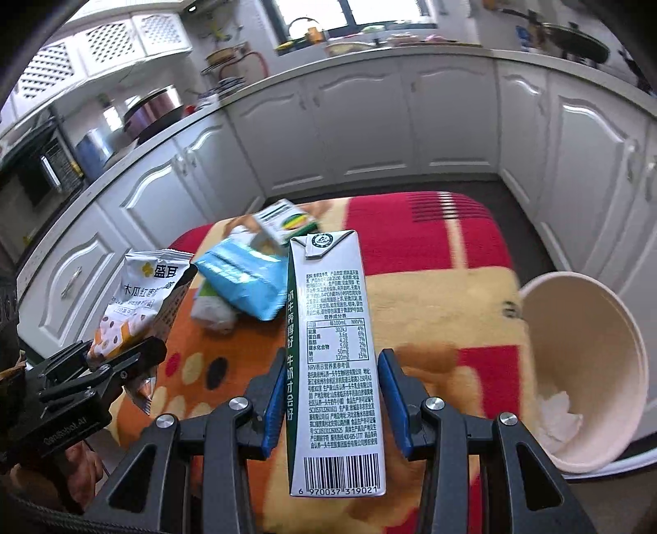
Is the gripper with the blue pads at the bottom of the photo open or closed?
Open
From the camera's point of view, is the spot at (x=452, y=393) or the blanket at (x=431, y=295) farther away? Answer in a sentence.
Between the blanket at (x=431, y=295) and the spot at (x=452, y=393), the greater distance from the camera belongs to the blanket at (x=431, y=295).
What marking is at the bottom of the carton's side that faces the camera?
It has a black-and-white barcode with a number printed under it.
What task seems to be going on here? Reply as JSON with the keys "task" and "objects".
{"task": "picking up packaged items from a cloth-covered surface", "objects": ["carton", "snack bag", "blue packet"]}
What's the z-distance of the spot at (x=510, y=350) from the camera? Use millimeters. Answer in a sentence.
Seen from the camera, the spot at (x=510, y=350) lies at a depth of 156 mm.
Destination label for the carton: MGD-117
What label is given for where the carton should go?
MGD-117
